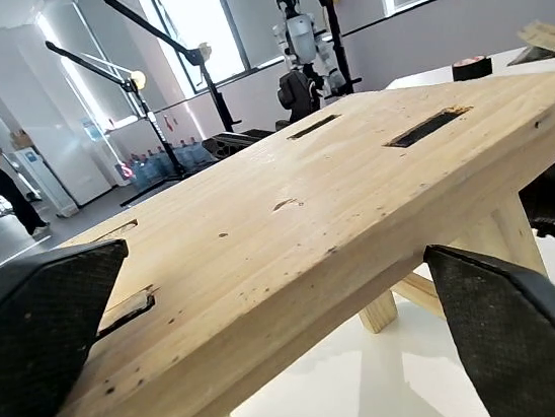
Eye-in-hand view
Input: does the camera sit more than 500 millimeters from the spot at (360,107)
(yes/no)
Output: no
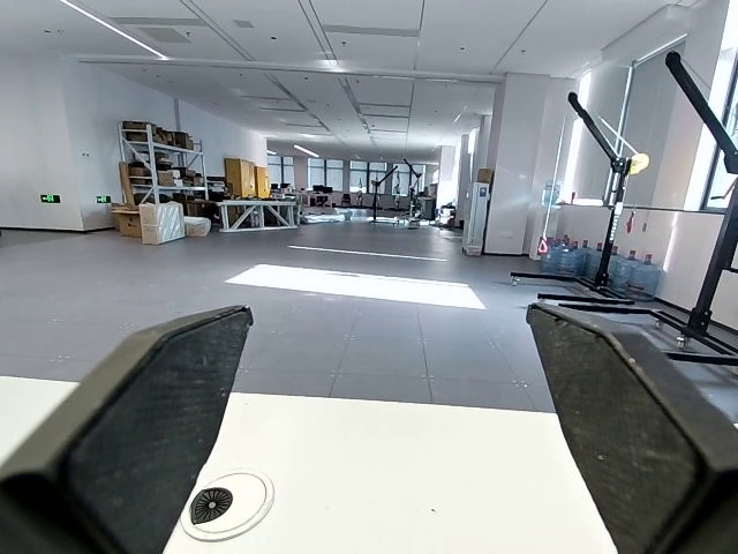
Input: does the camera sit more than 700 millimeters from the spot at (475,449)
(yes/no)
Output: no
